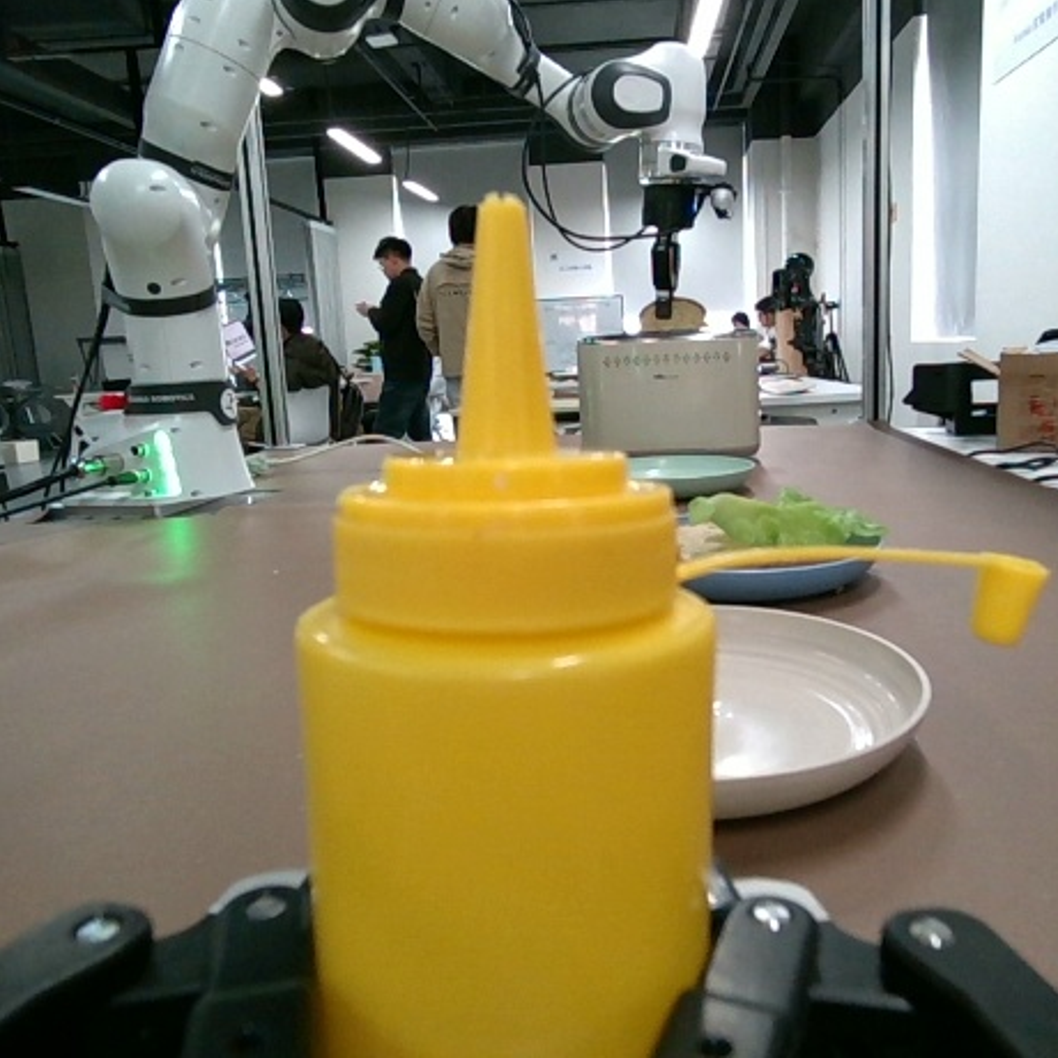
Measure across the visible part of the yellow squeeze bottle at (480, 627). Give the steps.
True size ≈ 4.7 cm
Edges: (297, 627), (711, 627)
Apparent size = 711 - 297 = 414 px
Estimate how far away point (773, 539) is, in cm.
60.8
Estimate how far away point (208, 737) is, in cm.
40.0
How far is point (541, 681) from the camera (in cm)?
8.8
